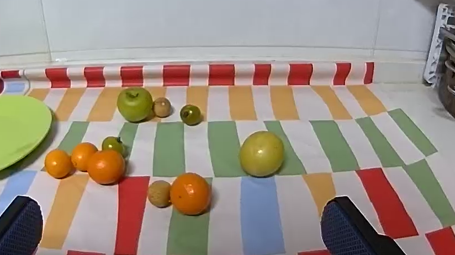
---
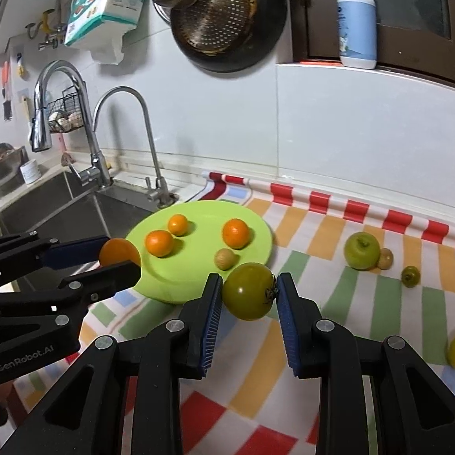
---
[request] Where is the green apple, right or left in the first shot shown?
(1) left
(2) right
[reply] 1
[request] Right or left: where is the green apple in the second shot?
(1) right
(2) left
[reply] 1
